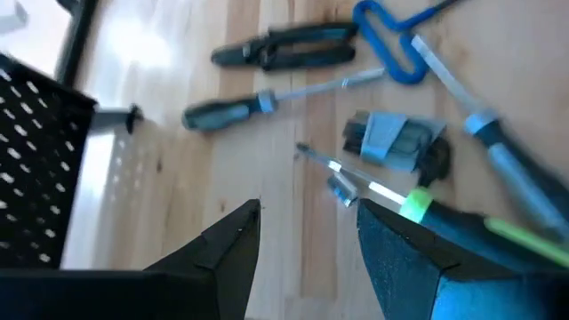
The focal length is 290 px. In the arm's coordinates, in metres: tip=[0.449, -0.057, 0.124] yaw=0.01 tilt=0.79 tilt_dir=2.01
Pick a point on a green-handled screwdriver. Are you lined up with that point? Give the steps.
Green-handled screwdriver: pixel (462, 221)
Spot straight below the gripper: (365, 240)
Error right in the picture ≈ 0.064 m
Error up in the picture ≈ 0.006 m
Picture right, in the arm's axes = (cos(yaw), sin(yaw)) = (cos(0.01), sin(0.01)) = (1.000, 0.010)
Picture up, in the arm's axes = (-sin(yaw), cos(yaw)) = (-0.010, 1.000)
Move = error right × picture right + error up × picture up = 0.064 × (1.000, 0.010) + 0.006 × (-0.010, 1.000) = (0.064, 0.007) m
Goal = tip + move = (0.449, -0.057) + (0.064, 0.007) = (0.513, -0.050) m
Distance to move = √(0.064² + 0.007²) = 0.064 m
Lined up (within 0.02 m)? 0.064 ≥ 0.02, so no
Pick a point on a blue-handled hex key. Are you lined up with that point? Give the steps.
Blue-handled hex key: pixel (396, 40)
Spot straight below the gripper: (365, 240)
Error right in the picture ≈ 0.045 m
Error up in the picture ≈ 0.169 m
Picture right, in the arm's axes = (cos(yaw), sin(yaw)) = (cos(0.01), sin(0.01)) = (1.000, 0.010)
Picture up, in the arm's axes = (-sin(yaw), cos(yaw)) = (-0.010, 1.000)
Move = error right × picture right + error up × picture up = 0.045 × (1.000, 0.010) + 0.169 × (-0.010, 1.000) = (0.043, 0.169) m
Goal = tip + move = (0.449, -0.057) + (0.043, 0.169) = (0.492, 0.112) m
Distance to move = √(0.043² + 0.169²) = 0.174 m
Lined up (within 0.02 m)? 0.174 ≥ 0.02, so no
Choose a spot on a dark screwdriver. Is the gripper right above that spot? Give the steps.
Dark screwdriver: pixel (258, 102)
Spot straight below the gripper: (365, 240)
Error right in the picture ≈ -0.083 m
Error up in the picture ≈ 0.127 m
Picture right, in the arm's axes = (cos(yaw), sin(yaw)) = (cos(0.01), sin(0.01)) = (1.000, 0.010)
Picture up, in the arm's axes = (-sin(yaw), cos(yaw)) = (-0.010, 1.000)
Move = error right × picture right + error up × picture up = -0.083 × (1.000, 0.010) + 0.127 × (-0.010, 1.000) = (-0.084, 0.126) m
Goal = tip + move = (0.449, -0.057) + (-0.084, 0.126) = (0.365, 0.069) m
Distance to move = √((-0.084)² + 0.126²) = 0.151 m
Lined up (within 0.02 m)? 0.151 ≥ 0.02, so no
